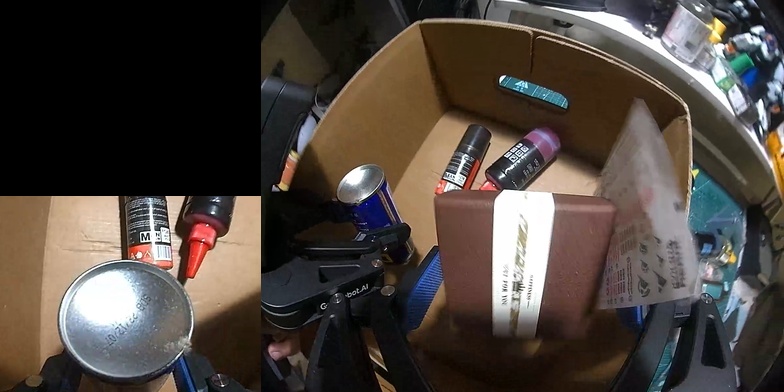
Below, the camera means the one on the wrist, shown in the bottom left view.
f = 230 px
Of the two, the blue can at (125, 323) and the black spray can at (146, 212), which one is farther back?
black spray can
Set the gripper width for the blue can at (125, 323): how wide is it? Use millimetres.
44
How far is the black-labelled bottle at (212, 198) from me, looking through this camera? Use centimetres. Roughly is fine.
17
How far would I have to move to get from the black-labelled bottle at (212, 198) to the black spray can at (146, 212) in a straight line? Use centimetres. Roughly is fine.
6
